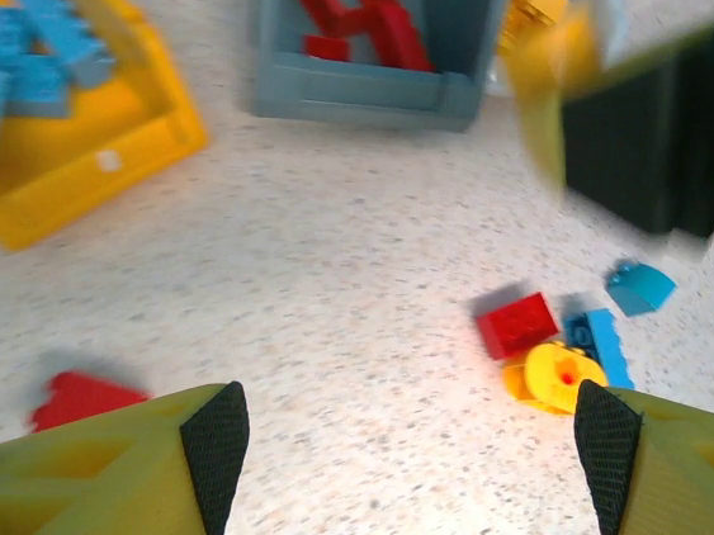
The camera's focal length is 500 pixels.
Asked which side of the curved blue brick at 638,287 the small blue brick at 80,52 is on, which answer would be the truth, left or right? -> Left.
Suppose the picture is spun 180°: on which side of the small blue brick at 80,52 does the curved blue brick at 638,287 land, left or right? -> Left.
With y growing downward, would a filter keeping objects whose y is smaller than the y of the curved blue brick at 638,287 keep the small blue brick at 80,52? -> Yes.
